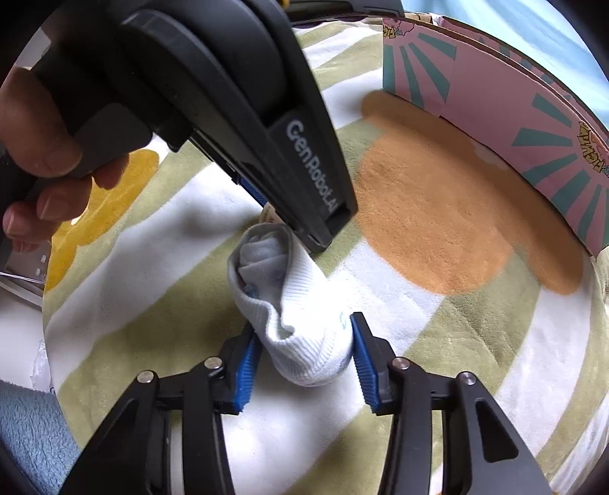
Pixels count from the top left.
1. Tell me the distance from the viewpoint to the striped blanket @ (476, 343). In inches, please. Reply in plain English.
The depth of the striped blanket @ (476, 343) is 4.1in.
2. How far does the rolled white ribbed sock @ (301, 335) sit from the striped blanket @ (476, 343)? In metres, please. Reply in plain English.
As the crow flies, the striped blanket @ (476, 343) to the rolled white ribbed sock @ (301, 335) is 0.107m.
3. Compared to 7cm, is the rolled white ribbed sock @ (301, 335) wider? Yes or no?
No.
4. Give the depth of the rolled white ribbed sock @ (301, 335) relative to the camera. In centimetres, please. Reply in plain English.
From where the picture was taken, the rolled white ribbed sock @ (301, 335) is about 8.1cm away.
